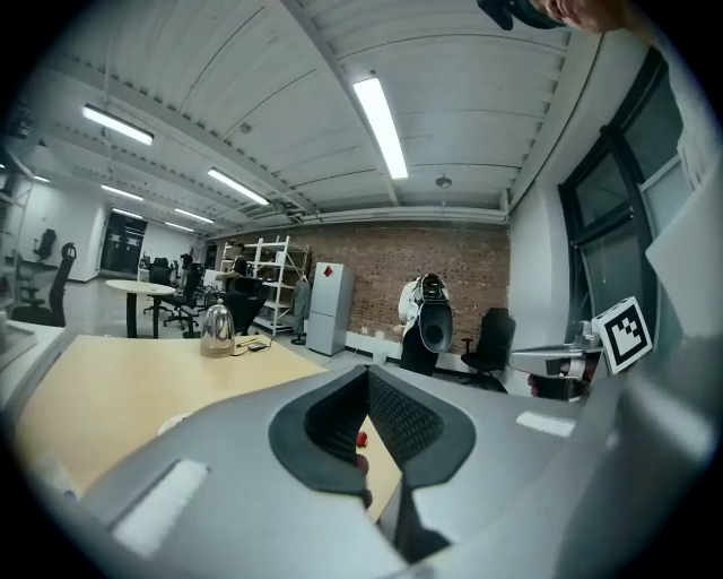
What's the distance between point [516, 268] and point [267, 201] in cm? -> about 421 centimeters
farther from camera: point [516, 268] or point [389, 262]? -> point [389, 262]
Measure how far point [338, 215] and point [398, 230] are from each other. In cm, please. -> about 114 centimeters
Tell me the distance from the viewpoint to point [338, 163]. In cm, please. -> about 213 centimeters
